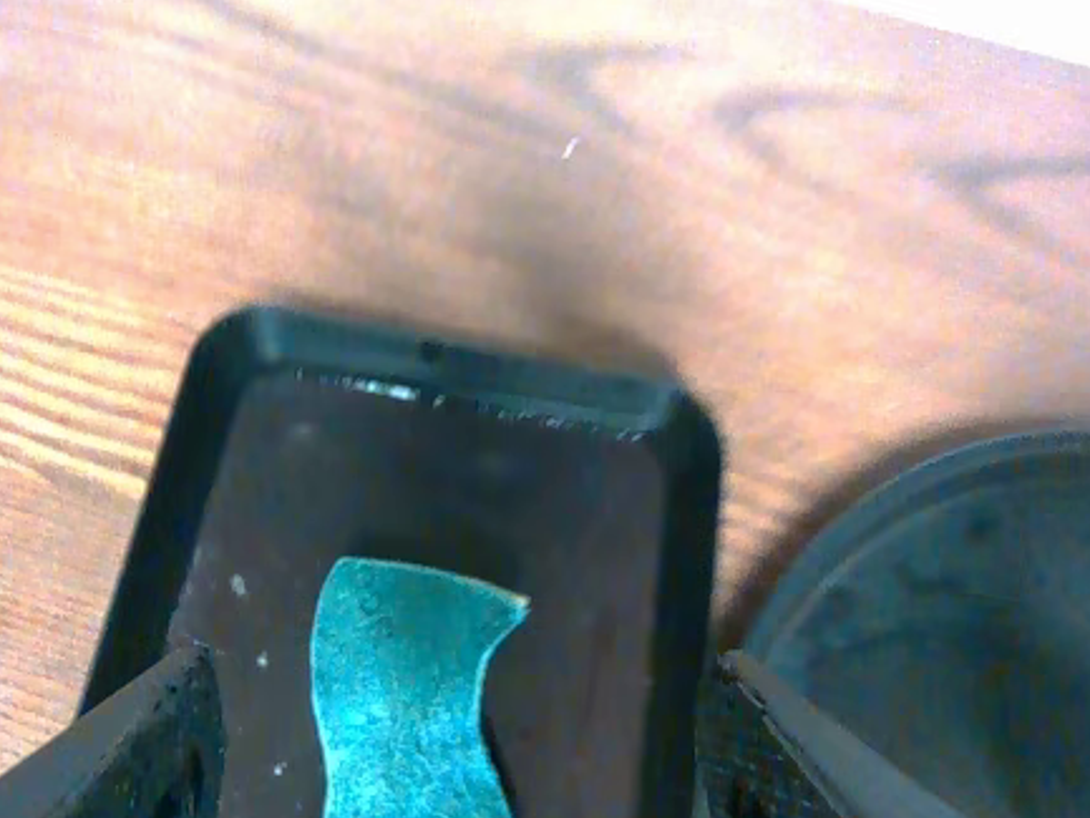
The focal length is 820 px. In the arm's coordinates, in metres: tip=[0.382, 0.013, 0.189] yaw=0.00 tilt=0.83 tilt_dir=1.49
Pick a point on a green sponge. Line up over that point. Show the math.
Green sponge: pixel (414, 620)
Where the gripper would land: (412, 712)
Gap right in the image ≈ -0.001 m
Gap up in the image ≈ 0.028 m
Image right, in the arm's axes = (cos(yaw), sin(yaw)) = (cos(0.00), sin(0.00)) = (1.000, 0.000)
Image up, in the arm's axes = (-sin(yaw), cos(yaw)) = (0.000, 1.000)
Move = gap right × image right + gap up × image up = -0.001 × (1.000, 0.000) + 0.028 × (0.000, 1.000) = (-0.001, 0.028) m
Goal = tip + move = (0.382, 0.013) + (-0.001, 0.028) = (0.381, 0.041) m
Distance to move = √((-0.001)² + 0.028²) = 0.028 m
Lined up already (within 0.02 m)? 0.028 ≥ 0.02, so no
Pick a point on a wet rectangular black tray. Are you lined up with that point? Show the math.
Wet rectangular black tray: pixel (368, 441)
Where the gripper would land: (412, 712)
Gap right in the image ≈ -0.019 m
Gap up in the image ≈ 0.098 m
Image right, in the arm's axes = (cos(yaw), sin(yaw)) = (cos(0.00), sin(0.00)) = (1.000, 0.000)
Image up, in the arm's axes = (-sin(yaw), cos(yaw)) = (0.000, 1.000)
Move = gap right × image right + gap up × image up = -0.019 × (1.000, 0.000) + 0.098 × (0.000, 1.000) = (-0.019, 0.098) m
Goal = tip + move = (0.382, 0.013) + (-0.019, 0.098) = (0.363, 0.111) m
Distance to move = √((-0.019)² + 0.098²) = 0.100 m
Lined up (within 0.02 m)? 0.100 ≥ 0.02, so no
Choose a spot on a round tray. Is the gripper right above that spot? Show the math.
Round tray: pixel (990, 607)
Where the gripper would land: (412, 712)
Gap right in the image ≈ 0.216 m
Gap up in the image ≈ 0.038 m
Image right, in the arm's axes = (cos(yaw), sin(yaw)) = (cos(0.00), sin(0.00)) = (1.000, 0.000)
Image up, in the arm's axes = (-sin(yaw), cos(yaw)) = (0.000, 1.000)
Move = gap right × image right + gap up × image up = 0.216 × (1.000, 0.000) + 0.038 × (0.000, 1.000) = (0.216, 0.038) m
Goal = tip + move = (0.382, 0.013) + (0.216, 0.038) = (0.598, 0.051) m
Distance to move = √(0.216² + 0.038²) = 0.219 m
Lined up (within 0.02 m)? 0.219 ≥ 0.02, so no
